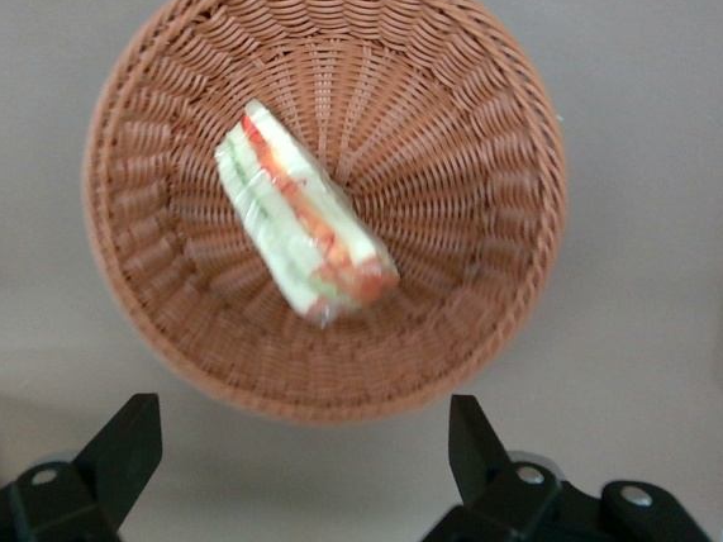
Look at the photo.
1. Need the left-right offset of the basket at (x=443, y=175) wrt the fingertips. Report lengths in m. Leave out the unit. Positive means right.
+0.080
2. Need the left-right offset of the sandwich at (x=303, y=214) wrt the fingertips. Report lengths in m. Leave out the unit. Use signs: + is right.
-0.009
3. how about the basket at (x=443, y=175), up or down from the gripper's centerline in the gripper cam?
up
4. Distance from the jaw tips to the basket at (x=443, y=175) along the approach axis (m)? Leave out the unit.
0.184
